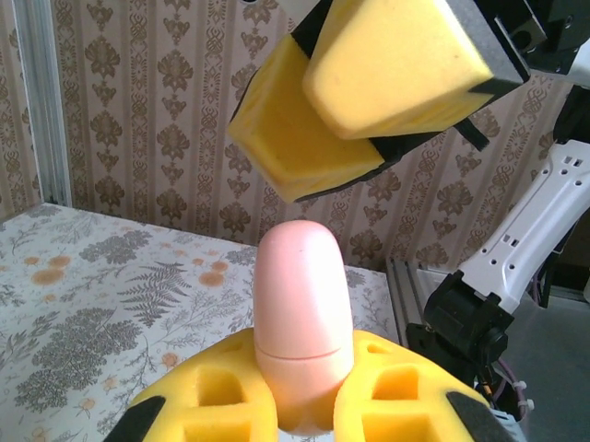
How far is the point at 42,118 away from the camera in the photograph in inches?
27.64

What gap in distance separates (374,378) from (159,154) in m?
0.746

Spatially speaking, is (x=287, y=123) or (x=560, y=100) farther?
(x=560, y=100)

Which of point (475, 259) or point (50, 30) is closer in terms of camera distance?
point (475, 259)

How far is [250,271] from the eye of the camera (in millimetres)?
632

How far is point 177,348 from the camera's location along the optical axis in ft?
1.483

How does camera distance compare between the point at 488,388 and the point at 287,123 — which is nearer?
the point at 287,123

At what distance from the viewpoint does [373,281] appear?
67.2cm

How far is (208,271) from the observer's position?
2.006ft

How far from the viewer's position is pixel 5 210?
681 millimetres

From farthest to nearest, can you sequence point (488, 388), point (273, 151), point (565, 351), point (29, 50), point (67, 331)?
point (29, 50) → point (565, 351) → point (488, 388) → point (67, 331) → point (273, 151)

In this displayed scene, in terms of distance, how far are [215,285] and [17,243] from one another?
34.0cm

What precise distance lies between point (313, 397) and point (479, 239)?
750 millimetres

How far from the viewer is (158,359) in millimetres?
431

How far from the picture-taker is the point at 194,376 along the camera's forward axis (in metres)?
0.067

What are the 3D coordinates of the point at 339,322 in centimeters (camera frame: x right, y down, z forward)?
(0.8, 1.9, 6.9)

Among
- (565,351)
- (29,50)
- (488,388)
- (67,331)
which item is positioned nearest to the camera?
(67,331)

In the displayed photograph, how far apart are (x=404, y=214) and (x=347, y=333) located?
0.680 meters

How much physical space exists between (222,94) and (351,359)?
67.1 centimetres

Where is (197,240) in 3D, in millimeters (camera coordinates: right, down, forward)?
(-195, 37, 697)

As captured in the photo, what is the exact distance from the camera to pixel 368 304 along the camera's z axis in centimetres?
60.3

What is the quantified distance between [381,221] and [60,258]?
0.577 meters

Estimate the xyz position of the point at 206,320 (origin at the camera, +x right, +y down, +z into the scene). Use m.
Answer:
(-0.129, 0.140, 0.505)
